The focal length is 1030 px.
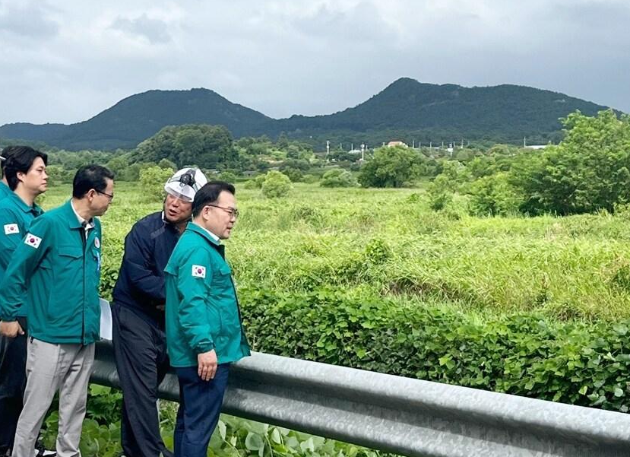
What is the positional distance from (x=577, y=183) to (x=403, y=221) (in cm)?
1028

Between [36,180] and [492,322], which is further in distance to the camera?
[492,322]

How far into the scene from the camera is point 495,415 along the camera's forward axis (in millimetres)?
4418

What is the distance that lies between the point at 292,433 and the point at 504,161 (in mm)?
64618

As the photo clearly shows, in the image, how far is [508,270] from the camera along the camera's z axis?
16609 mm

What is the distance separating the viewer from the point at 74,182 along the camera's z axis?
573cm

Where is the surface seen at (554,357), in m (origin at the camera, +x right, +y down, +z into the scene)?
(1.75, 0.94, 7.63)

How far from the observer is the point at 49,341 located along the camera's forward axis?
18.2 ft

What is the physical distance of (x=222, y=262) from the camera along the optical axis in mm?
5228

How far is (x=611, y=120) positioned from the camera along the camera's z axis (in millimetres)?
43338

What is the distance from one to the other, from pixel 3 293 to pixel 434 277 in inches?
462

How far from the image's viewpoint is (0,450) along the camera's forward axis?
601 centimetres

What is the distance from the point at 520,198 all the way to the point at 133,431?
3652cm

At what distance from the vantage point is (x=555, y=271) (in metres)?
16.2

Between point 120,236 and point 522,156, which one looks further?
point 522,156

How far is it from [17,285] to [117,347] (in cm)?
66

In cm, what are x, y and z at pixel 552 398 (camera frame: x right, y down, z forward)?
(176, 125, 773)

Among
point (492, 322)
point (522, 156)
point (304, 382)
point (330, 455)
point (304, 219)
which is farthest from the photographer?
point (522, 156)

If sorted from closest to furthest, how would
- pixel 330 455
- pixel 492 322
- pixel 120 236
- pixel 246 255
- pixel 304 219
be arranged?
pixel 330 455 → pixel 492 322 → pixel 246 255 → pixel 120 236 → pixel 304 219

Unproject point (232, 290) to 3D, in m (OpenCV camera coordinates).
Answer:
(-0.43, 0.32, 5.35)

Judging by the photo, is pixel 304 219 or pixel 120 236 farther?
pixel 304 219

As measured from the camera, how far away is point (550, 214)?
38.9m

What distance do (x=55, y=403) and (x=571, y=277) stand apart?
10.4 m
